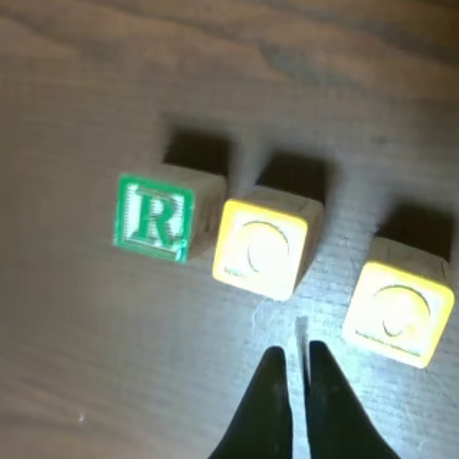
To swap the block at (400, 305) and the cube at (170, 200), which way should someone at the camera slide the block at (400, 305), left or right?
left

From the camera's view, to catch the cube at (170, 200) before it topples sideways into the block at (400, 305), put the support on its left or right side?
right

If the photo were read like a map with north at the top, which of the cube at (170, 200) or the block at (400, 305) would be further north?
the cube

